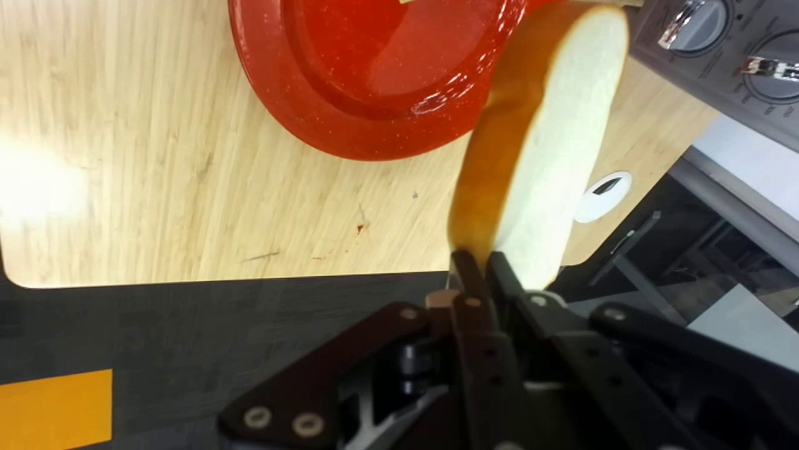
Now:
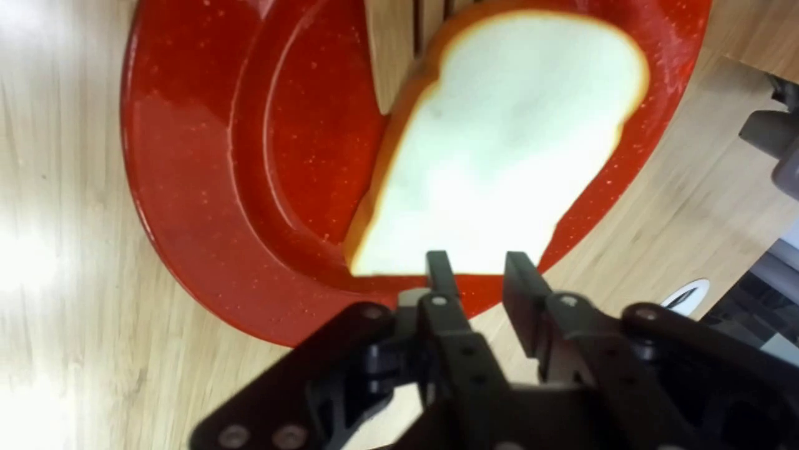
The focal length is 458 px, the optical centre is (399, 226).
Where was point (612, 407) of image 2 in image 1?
on the gripper
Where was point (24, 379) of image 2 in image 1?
[143, 143]
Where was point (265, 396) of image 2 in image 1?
on the gripper
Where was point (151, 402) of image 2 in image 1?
[213, 184]
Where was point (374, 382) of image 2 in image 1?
on the gripper
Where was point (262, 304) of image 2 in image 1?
[290, 107]
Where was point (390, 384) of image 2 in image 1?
on the gripper
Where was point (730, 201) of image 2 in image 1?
[638, 98]
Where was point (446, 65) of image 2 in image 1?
out of view
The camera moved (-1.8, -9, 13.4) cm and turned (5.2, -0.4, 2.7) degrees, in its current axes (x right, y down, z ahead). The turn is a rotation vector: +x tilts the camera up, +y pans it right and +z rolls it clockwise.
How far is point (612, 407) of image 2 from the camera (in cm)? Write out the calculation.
Same point in image 1: it moves with the camera, so can't triangulate
Estimated depth ≈ 8.2 cm
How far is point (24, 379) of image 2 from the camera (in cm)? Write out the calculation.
Same point in image 1: (143, 143)
Lens distortion: small
Without the rotation = (143, 143) rotated by (-5.2, 0.4, -2.7) degrees = (147, 197)
Disparity in y = 197 − 379 = -182 px
Pixels from centre = 197 − 226 = -29 px
Depth = (focal length × move down − pixels from centre × move ahead) / disparity = (458 × (-9) − (-29) × 13.4) / (-182) = (-4122 − (-388.6)) / (-182) = -3733.4 / (-182) = 20.5 cm
